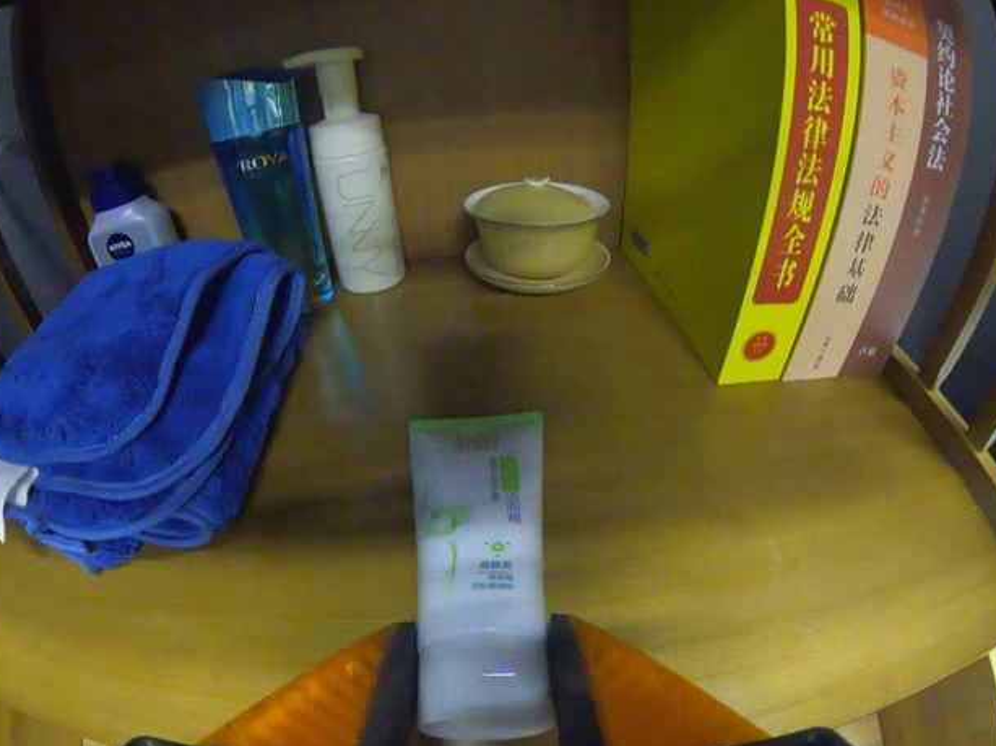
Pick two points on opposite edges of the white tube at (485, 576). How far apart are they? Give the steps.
Real size: about 3.4 cm
Edges: (419, 579), (541, 575)
Size in pixels = sqrt((541 - 419)^2 + (579 - 575)^2) = 122 px
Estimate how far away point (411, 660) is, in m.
0.123
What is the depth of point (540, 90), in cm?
27.0
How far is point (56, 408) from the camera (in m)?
0.168
